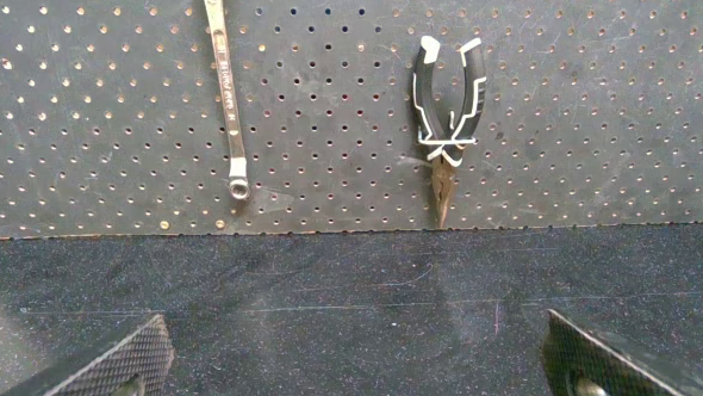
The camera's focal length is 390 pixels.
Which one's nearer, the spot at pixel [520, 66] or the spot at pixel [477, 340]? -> spot at pixel [477, 340]
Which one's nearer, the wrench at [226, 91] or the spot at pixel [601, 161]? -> wrench at [226, 91]
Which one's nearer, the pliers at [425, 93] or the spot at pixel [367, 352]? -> spot at pixel [367, 352]
